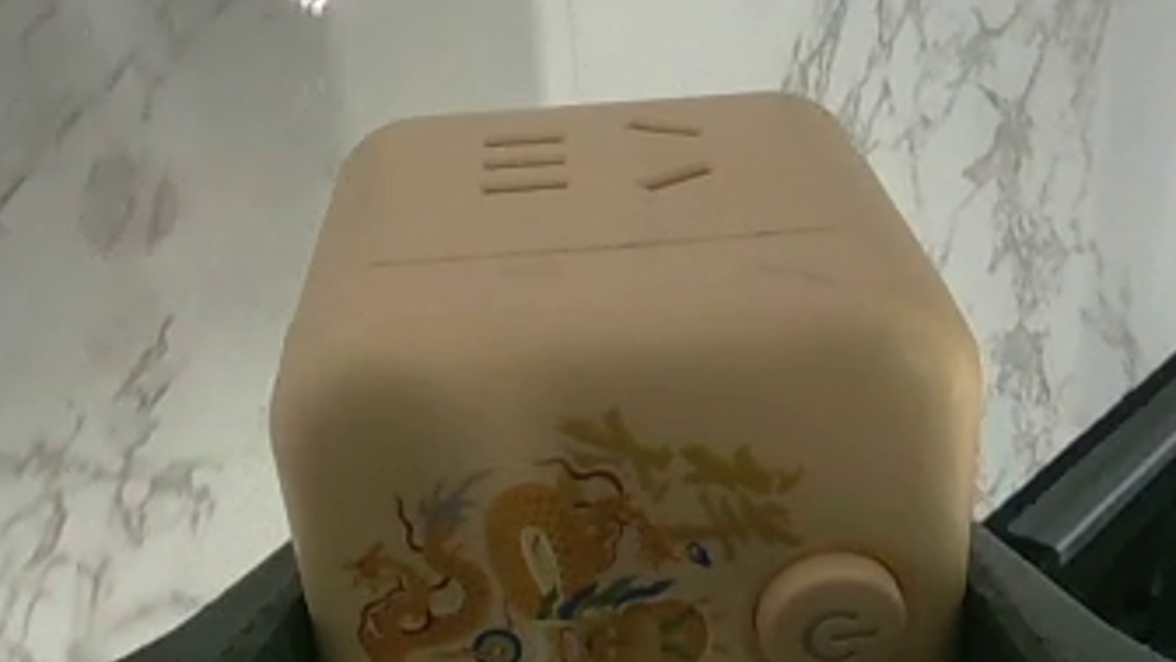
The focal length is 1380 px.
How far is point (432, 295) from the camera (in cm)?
10.7
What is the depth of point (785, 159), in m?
0.131
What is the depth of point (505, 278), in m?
0.109
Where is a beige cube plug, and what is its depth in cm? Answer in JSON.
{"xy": [624, 411], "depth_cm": 10.3}
